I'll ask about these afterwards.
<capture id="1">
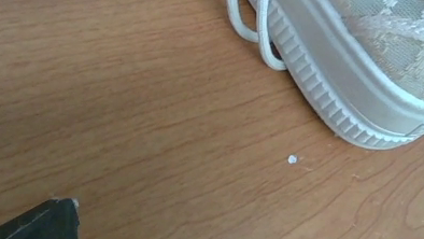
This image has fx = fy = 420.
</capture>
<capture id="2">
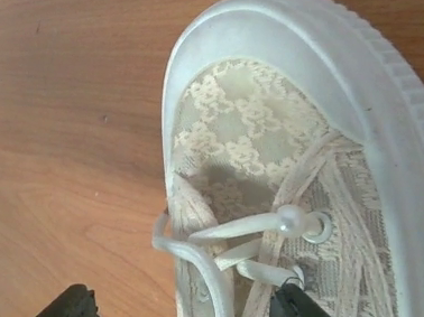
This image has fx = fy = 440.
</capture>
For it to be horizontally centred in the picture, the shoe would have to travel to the left.
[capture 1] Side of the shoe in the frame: right.
